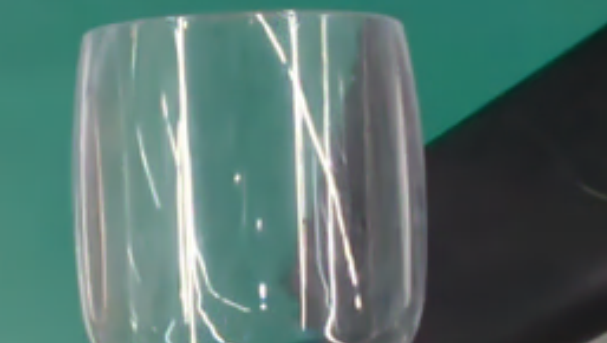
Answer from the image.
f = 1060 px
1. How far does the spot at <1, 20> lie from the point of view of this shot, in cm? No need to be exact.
42
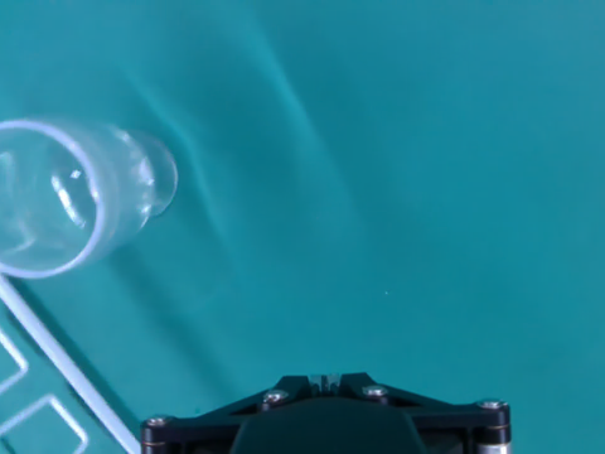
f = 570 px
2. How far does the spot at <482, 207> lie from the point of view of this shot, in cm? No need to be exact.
40
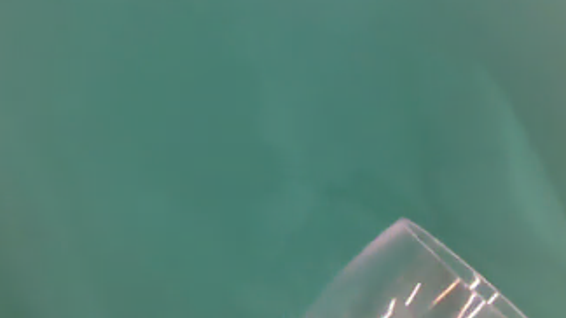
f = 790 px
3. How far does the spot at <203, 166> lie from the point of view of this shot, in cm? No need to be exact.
36
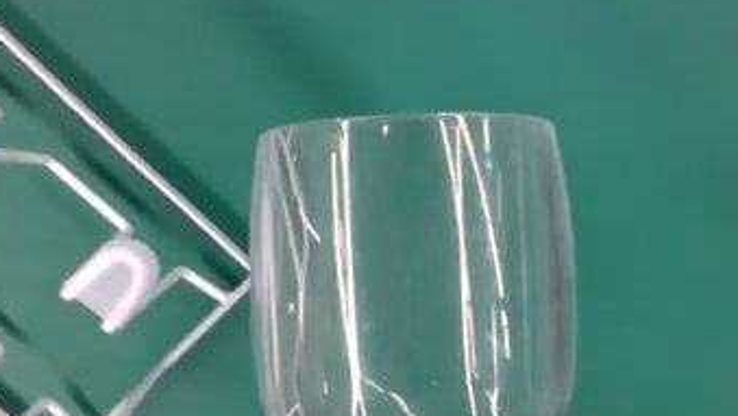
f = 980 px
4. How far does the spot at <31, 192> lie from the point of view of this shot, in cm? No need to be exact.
44
